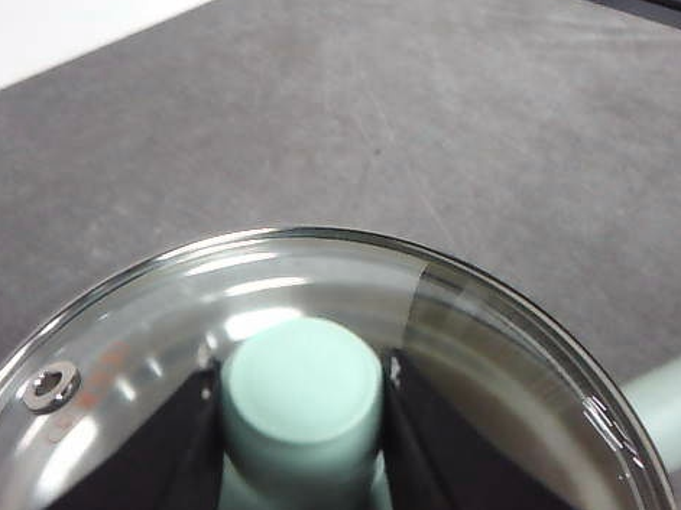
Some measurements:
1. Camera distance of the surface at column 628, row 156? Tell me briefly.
From the viewpoint of this photo, the surface at column 628, row 156 is 51.4 centimetres away.
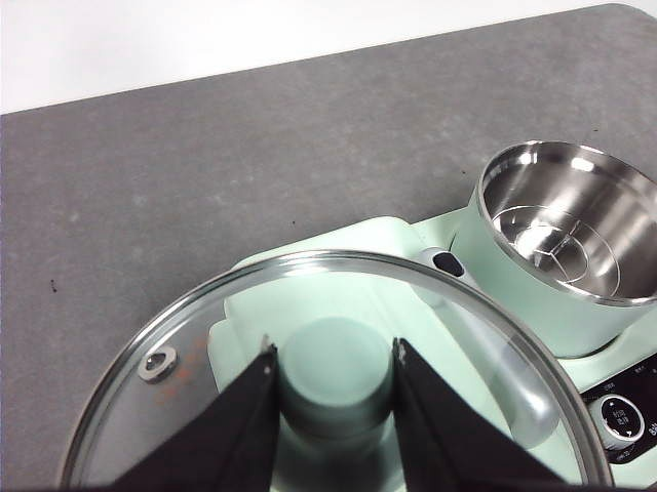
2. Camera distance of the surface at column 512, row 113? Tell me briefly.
From the viewpoint of this photo, the surface at column 512, row 113 is 65.4 centimetres away.
